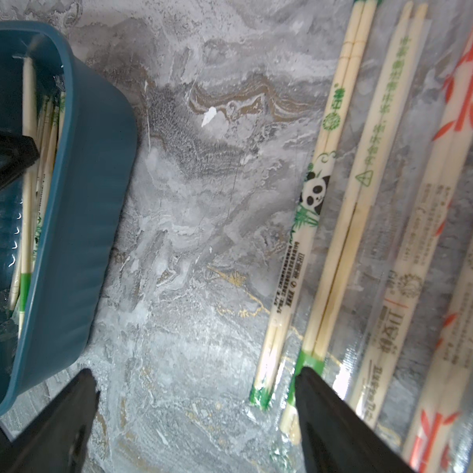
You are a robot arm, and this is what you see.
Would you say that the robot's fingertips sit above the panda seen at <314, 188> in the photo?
no
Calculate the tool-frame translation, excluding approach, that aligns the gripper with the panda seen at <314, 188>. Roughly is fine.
right 6 cm, up 5 cm
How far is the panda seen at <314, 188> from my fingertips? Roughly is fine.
around 10 cm
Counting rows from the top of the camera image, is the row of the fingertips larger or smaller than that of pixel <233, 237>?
larger
